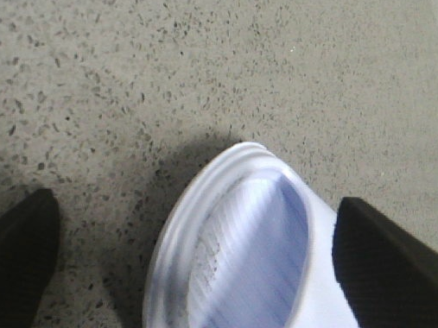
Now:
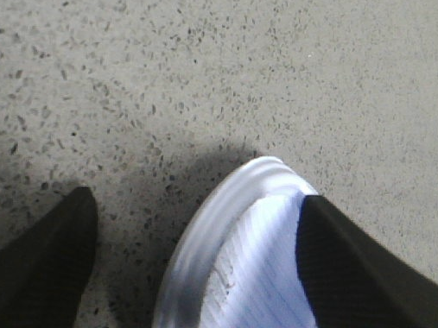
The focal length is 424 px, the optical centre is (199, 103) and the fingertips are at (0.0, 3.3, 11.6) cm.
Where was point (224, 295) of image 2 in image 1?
[211, 271]
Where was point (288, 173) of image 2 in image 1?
[271, 158]
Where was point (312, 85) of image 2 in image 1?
[294, 78]
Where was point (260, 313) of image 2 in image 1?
[247, 291]
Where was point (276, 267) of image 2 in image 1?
[262, 247]
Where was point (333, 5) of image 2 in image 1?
[313, 3]
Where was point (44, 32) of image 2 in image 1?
[38, 22]
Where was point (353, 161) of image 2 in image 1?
[336, 153]
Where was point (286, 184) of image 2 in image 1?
[268, 168]
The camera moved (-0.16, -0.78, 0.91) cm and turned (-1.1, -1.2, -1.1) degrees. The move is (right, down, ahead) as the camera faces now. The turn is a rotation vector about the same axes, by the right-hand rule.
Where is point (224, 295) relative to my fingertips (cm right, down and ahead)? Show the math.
Same point in image 1: (211, 271)
Lens distortion: small
Corrected for the turn = (211, 271) rotated by (1.1, 1.2, 1.1) degrees = (217, 262)
Parallax in y = 262 - 295 = -33 px
Pixels from centre = 262 - 103 = 159 px
Depth = (focal length × move down - pixels from centre × move ahead) / parallax = (424 × (-0.78) - 159 × 0.91) / (-33) = (-330.72 - 144.69) / (-33) = -475.41 / (-33) = 14.4 cm
Right of the camera = (x - centre x) × depth / focal length = (224 - 199) × 14.4 / 424 = 0.8 cm
Down from the camera = (y - centre y) × depth / focal length = (295 - 103) × 14.4 / 424 = 6.5 cm
From the fingertips = (right, down, depth) - fingertips = (0.8, 6.5, 14.4) - (0.0, 3.3, 11.6) = (0.8, 3.2, 2.8) cm
Between the fingers? no
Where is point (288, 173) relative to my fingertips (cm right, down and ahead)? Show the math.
Same point in image 1: (271, 158)
Lens distortion: small
Corrected for the turn = (271, 158) rotated by (1.1, 1.2, 1.1) degrees = (279, 151)
Parallax in y = 151 - 173 = -22 px
Pixels from centre = 151 - 103 = 48 px
Depth = (focal length × move down - pixels from centre × move ahead) / parallax = (424 × (-0.78) - 48 × 0.91) / (-22) = (-330.72 - 43.68) / (-22) = -374.4 / (-22) = 17.0 cm
Right of the camera = (x - centre x) × depth / focal length = (288 - 199) × 17.0 / 424 = 3.6 cm
Down from the camera = (y - centre y) × depth / focal length = (173 - 103) × 17.0 / 424 = 2.8 cm
From the fingertips = (right, down, depth) - fingertips = (3.6, 2.8, 17.0) - (0.0, 3.3, 11.6) = (3.6, -0.5, 5.4) cm
Between the fingers? no
